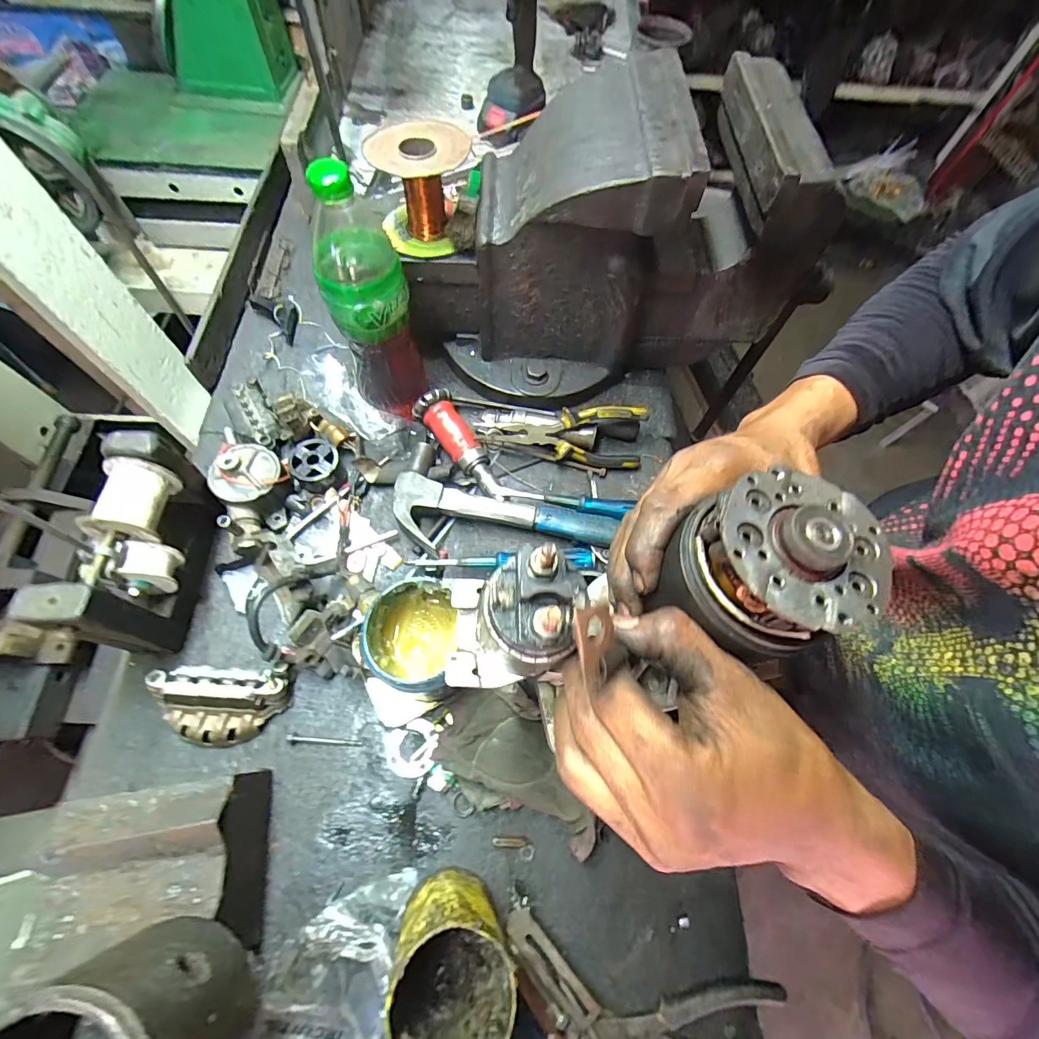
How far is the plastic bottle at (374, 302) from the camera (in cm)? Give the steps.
Endpoints: (309, 163), (410, 416)
Real size ≈ 26.9 cm
Size in the image = sqrt((410 - 309)^2 + (416 - 163)^2) = 272 px
Focal length ≈ 450 px
Depth = focal length * real size / size in the image = 450 * 26.9 / 272 = 44.5 cm
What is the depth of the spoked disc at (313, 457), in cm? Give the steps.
Endpoints: (287, 460), (340, 460)
Real size ≈ 5.9 cm
Size in the image = 340 - 287 = 53 px
Depth = focal length * real size / size in the image = 450 * 5.9 / 53 = 50.1 cm
